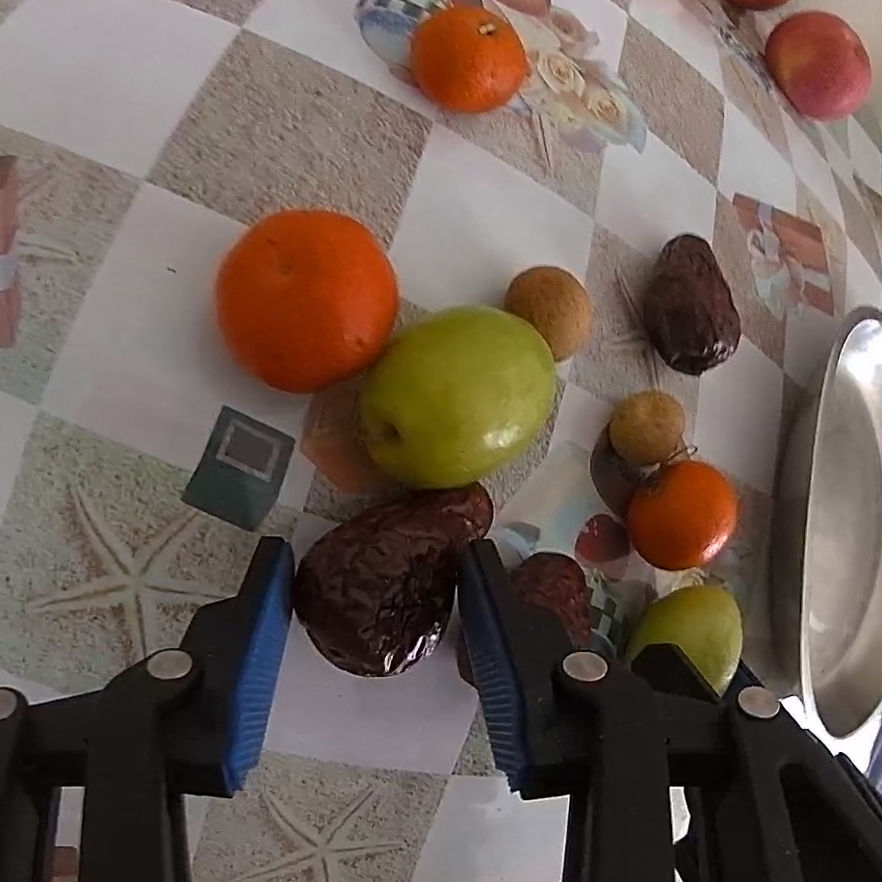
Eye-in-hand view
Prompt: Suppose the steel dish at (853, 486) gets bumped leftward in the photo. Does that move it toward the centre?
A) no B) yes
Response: B)

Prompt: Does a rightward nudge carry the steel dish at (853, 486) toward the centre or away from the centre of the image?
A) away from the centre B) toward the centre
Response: A)

